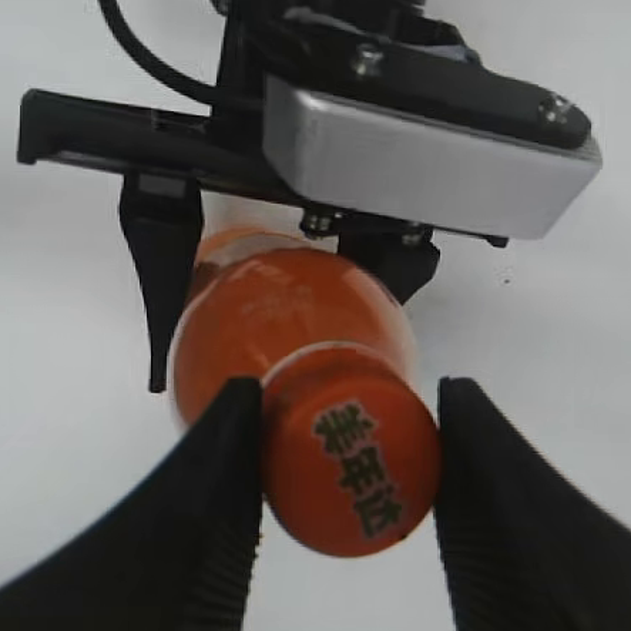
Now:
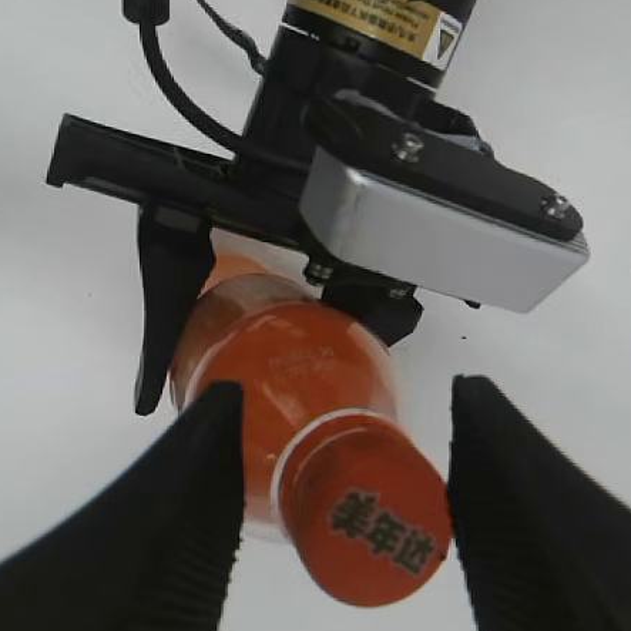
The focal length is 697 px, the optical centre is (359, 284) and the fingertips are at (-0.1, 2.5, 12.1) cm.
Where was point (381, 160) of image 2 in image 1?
[337, 78]
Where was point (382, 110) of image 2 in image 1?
[342, 26]
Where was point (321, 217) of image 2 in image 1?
[283, 153]
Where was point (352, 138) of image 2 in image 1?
[300, 57]
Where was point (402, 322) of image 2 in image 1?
[418, 270]
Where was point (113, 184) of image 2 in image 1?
[90, 156]
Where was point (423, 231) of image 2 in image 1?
[401, 159]
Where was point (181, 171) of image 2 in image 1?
[155, 132]
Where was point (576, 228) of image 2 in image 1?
[582, 131]
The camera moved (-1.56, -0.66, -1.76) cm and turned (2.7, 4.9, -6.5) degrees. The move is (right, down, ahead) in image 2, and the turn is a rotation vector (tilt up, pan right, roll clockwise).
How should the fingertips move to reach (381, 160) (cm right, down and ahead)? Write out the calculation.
In image 1: (337, 78)
Lens distortion: small
Corrected for the turn = (337, 78) rotated by (-2.7, -4.9, 6.5) degrees = (299, 108)
Disparity in x = 299 - 381 = -82 px
Pixels from centre = 299 - 359 = -60 px
Depth = (focal length * move right - pixels from centre * move ahead) / disparity = (697 * (-1.56) - (-60) * (-1.76)) / (-82) = (-1087.32 - 105.6) / (-82) = -1192.92 / (-82) = 14.5 cm
Right of the camera = (x - centre x) * depth / focal length = (381 - 359) * 14.5 / 697 = 0.5 cm
Down from the camera = (y - centre y) * depth / focal length = (160 - 284) * 14.5 / 697 = -2.6 cm
Offset = (right, down, depth) - fingertips = (0.5, -2.6, 14.5) - (-0.1, 2.5, 12.1) = (0.6, -5.1, 2.4) cm
Between the fingers? no
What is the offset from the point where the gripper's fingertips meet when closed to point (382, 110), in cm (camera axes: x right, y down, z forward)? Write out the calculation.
In image 1: (342, 26)
Lens distortion: small
Corrected for the turn = (342, 26) rotated by (-2.7, -4.9, 6.5) degrees = (310, 58)
Disparity in x = 310 - 382 = -72 px
Pixels from centre = 310 - 359 = -49 px
Depth = (focal length * move right - pixels from centre * move ahead) / disparity = (697 * (-1.56) - (-49) * (-1.76)) / (-72) = (-1087.32 - 86.24) / (-72) = -1173.56 / (-72) = 16.3 cm
Right of the camera = (x - centre x) * depth / focal length = (382 - 359) * 16.3 / 697 = 0.5 cm
Down from the camera = (y - centre y) * depth / focal length = (110 - 284) * 16.3 / 697 = -4.1 cm
Offset = (right, down, depth) - fingertips = (0.5, -4.1, 16.3) - (-0.1, 2.5, 12.1) = (0.6, -6.6, 4.2) cm
Between the fingers? no
